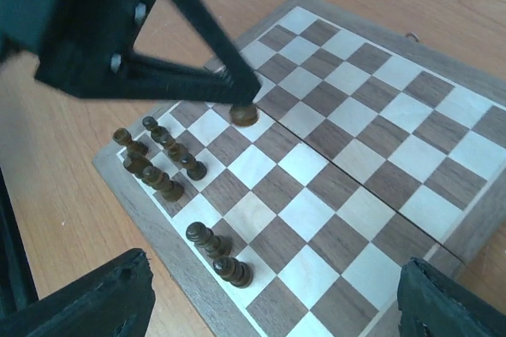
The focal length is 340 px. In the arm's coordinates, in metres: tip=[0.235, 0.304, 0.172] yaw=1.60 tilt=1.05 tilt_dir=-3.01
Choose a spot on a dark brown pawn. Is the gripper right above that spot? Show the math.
Dark brown pawn: pixel (122, 138)
Where the gripper would land: (321, 318)
Error right in the picture ≈ -0.152 m
Error up in the picture ≈ 0.135 m
Picture right, in the arm's axes = (cos(yaw), sin(yaw)) = (cos(1.60), sin(1.60)) = (-0.029, 1.000)
Picture up, in the arm's axes = (-sin(yaw), cos(yaw)) = (-1.000, -0.029)
Move = error right × picture right + error up × picture up = -0.152 × (-0.029, 1.000) + 0.135 × (-1.000, -0.029) = (-0.131, -0.156) m
Goal = tip + move = (0.235, 0.304) + (-0.131, -0.156) = (0.104, 0.148) m
Length of the move = √((-0.131)² + (-0.156)²) = 0.204 m
Lined up (within 0.02 m)? 0.204 ≥ 0.02, so no
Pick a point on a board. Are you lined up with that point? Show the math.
Board: pixel (387, 154)
Where the gripper would land: (321, 318)
Error right in the picture ≈ 0.058 m
Error up in the picture ≈ 0.110 m
Picture right, in the arm's axes = (cos(yaw), sin(yaw)) = (cos(1.60), sin(1.60)) = (-0.029, 1.000)
Picture up, in the arm's axes = (-sin(yaw), cos(yaw)) = (-1.000, -0.029)
Move = error right × picture right + error up × picture up = 0.058 × (-0.029, 1.000) + 0.110 × (-1.000, -0.029) = (-0.112, 0.055) m
Goal = tip + move = (0.235, 0.304) + (-0.112, 0.055) = (0.123, 0.359) m
Length of the move = √((-0.112)² + 0.055²) = 0.125 m
Lined up (within 0.02 m)? 0.125 ≥ 0.02, so no
